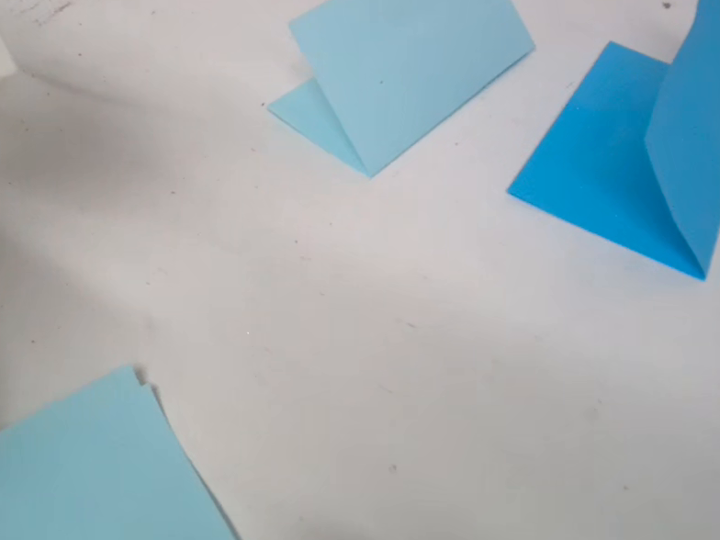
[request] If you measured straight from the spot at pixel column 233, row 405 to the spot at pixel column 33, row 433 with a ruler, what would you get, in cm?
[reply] Measured point to point, the spot at pixel column 233, row 405 and the spot at pixel column 33, row 433 are 5.7 cm apart.
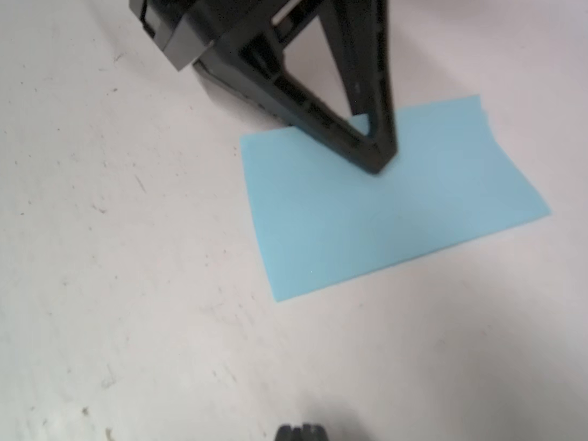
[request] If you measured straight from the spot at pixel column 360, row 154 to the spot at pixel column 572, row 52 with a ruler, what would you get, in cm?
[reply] Measured point to point, the spot at pixel column 360, row 154 and the spot at pixel column 572, row 52 are 16.0 cm apart.
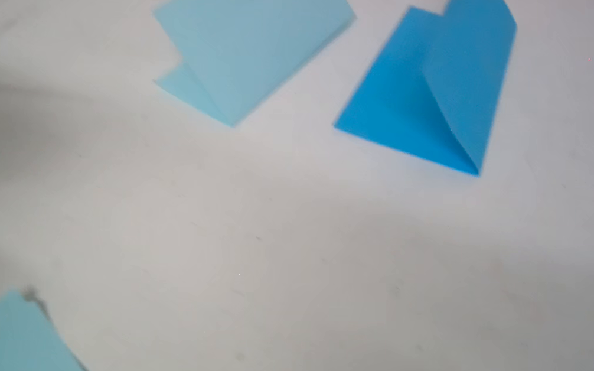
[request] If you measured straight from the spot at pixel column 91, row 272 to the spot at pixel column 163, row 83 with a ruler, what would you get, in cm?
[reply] Measured point to point, the spot at pixel column 91, row 272 and the spot at pixel column 163, row 83 are 11.6 cm apart.
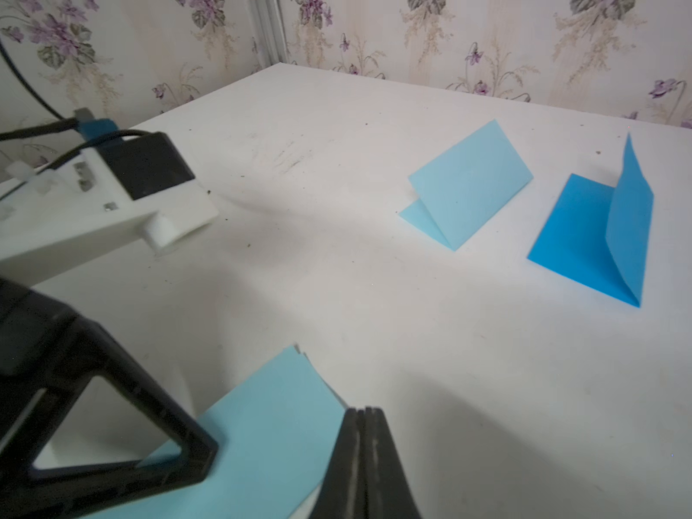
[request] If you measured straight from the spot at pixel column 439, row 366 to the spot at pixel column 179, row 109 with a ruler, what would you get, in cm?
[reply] Measured point to point, the spot at pixel column 439, row 366 and the spot at pixel column 179, row 109 are 52.5 cm apart.
